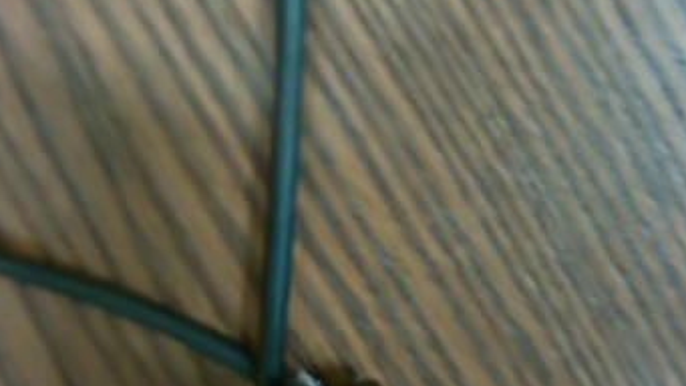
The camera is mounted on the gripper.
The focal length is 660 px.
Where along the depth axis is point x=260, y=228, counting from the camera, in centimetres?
9.7 cm, roughly.
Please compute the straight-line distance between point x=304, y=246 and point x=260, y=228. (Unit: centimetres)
I get 0.7 cm.
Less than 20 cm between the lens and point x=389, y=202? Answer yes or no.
yes
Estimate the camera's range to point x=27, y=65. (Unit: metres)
I'd estimate 0.097 m.
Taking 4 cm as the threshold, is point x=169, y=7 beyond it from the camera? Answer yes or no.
yes
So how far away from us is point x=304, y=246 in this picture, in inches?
Maybe 3.8 in.
